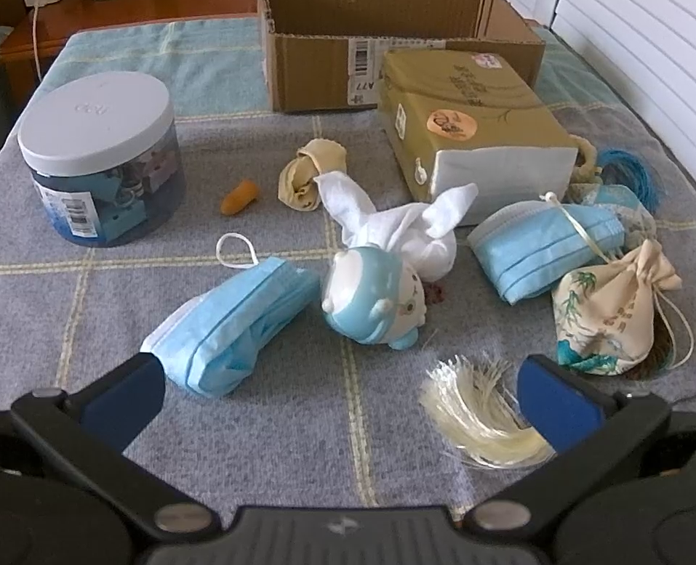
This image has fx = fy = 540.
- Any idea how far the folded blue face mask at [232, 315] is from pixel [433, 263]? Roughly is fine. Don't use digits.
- four inches
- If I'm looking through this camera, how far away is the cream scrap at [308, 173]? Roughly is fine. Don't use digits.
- thirteen inches
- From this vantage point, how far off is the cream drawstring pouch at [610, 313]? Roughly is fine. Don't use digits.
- ten inches
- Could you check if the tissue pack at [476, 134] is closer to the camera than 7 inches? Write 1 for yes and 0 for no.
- 0
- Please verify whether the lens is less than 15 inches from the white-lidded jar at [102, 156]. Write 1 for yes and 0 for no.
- 1
